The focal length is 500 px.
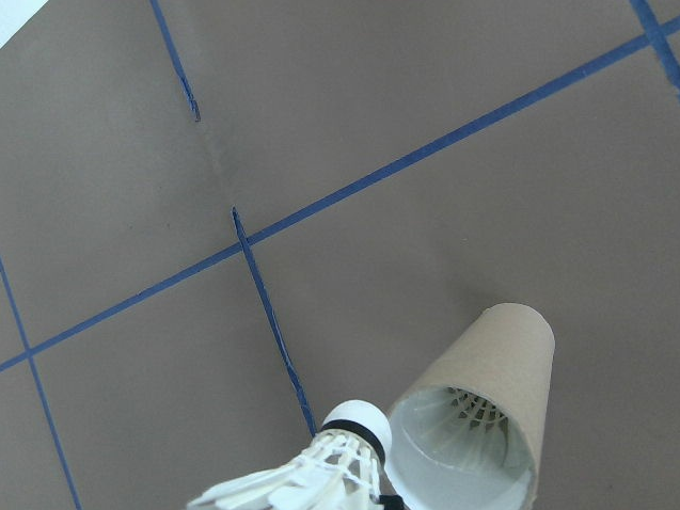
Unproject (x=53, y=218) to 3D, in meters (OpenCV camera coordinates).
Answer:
(-0.370, -0.048, 0.650)

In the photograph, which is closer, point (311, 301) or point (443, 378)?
point (443, 378)

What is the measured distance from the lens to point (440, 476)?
9.87 inches

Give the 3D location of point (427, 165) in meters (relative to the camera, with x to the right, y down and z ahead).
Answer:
(0.076, -0.077, 0.435)

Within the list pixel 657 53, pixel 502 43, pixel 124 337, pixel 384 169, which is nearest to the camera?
pixel 657 53

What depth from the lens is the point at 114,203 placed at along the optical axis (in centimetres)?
60.1

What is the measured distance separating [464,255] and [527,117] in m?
0.12

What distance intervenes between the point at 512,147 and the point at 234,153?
0.28m

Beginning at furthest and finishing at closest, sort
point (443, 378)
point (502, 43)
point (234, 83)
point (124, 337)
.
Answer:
point (124, 337) > point (234, 83) > point (502, 43) > point (443, 378)

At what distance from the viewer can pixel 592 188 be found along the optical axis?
1.252 feet

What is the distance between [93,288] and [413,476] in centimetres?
51.7

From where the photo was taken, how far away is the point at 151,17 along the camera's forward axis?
0.56 m

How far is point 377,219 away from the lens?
45.8 centimetres

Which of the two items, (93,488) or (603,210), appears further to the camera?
(93,488)

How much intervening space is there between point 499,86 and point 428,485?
30.8 cm

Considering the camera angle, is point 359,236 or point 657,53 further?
point 359,236

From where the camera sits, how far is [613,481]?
386 mm

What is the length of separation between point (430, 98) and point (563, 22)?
4.41 inches

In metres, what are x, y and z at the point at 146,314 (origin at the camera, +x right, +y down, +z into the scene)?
(-0.227, 0.070, 0.591)

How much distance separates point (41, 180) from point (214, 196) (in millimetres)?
284

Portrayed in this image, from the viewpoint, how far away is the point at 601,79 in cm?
37.5

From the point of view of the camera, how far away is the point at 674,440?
0.37 meters

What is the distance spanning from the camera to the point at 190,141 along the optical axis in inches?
21.47
